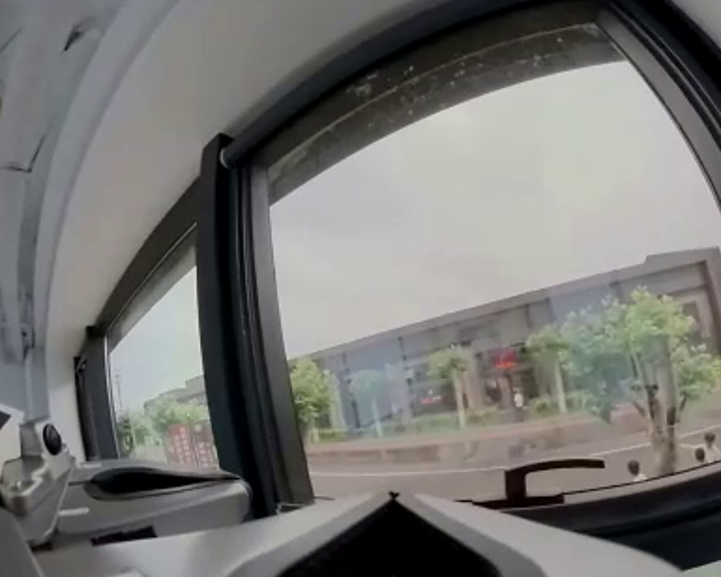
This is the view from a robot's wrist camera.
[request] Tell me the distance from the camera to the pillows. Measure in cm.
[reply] can't see any pillows
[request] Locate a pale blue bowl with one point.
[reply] not in view
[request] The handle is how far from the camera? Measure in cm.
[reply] 25 cm
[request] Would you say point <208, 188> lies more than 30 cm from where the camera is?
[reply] yes
